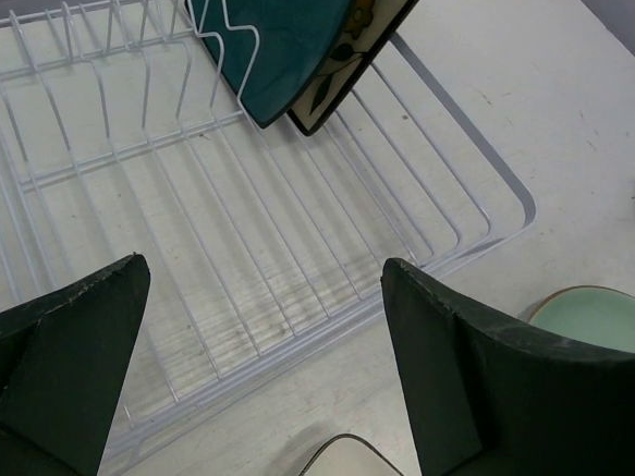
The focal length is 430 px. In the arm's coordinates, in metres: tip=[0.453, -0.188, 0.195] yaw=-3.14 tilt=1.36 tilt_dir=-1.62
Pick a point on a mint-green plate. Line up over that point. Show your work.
Mint-green plate: pixel (595, 315)
Going straight down, the gripper lands at: (216, 352)
Offset right in the picture ≈ 0.330 m
Offset up in the picture ≈ 0.042 m
Picture right, in the arm's axes = (cos(yaw), sin(yaw)) = (cos(-3.14), sin(-3.14)) = (-1.000, -0.002)
Picture up, in the arm's axes = (-sin(yaw), cos(yaw)) = (0.002, -1.000)
Move = offset right · picture right + offset up · picture up = 0.330 · (-1.000, -0.002) + 0.042 · (0.002, -1.000) = (-0.330, -0.043) m
New position = tip + move = (0.453, -0.188) + (-0.330, -0.043) = (0.123, -0.231) m
Length of the move = √((-0.330)² + (-0.043)²) = 0.333 m
Lined up before the move (within 0.02 m)? 0.333 ≥ 0.02, so no
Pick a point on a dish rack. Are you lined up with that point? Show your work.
Dish rack: pixel (98, 143)
Going straight down, the gripper lands at: (216, 352)
Offset right in the picture ≈ -0.110 m
Offset up in the picture ≈ 0.161 m
Picture right, in the arm's axes = (cos(yaw), sin(yaw)) = (cos(-3.14), sin(-3.14)) = (-1.000, -0.002)
Picture up, in the arm's axes = (-sin(yaw), cos(yaw)) = (0.002, -1.000)
Move = offset right · picture right + offset up · picture up = -0.110 · (-1.000, -0.002) + 0.161 · (0.002, -1.000) = (0.110, -0.161) m
New position = tip + move = (0.453, -0.188) + (0.110, -0.161) = (0.563, -0.349) m
Length of the move = √(0.110² + (-0.161)²) = 0.195 m
Lined up (within 0.02 m)? 0.195 ≥ 0.02, so no
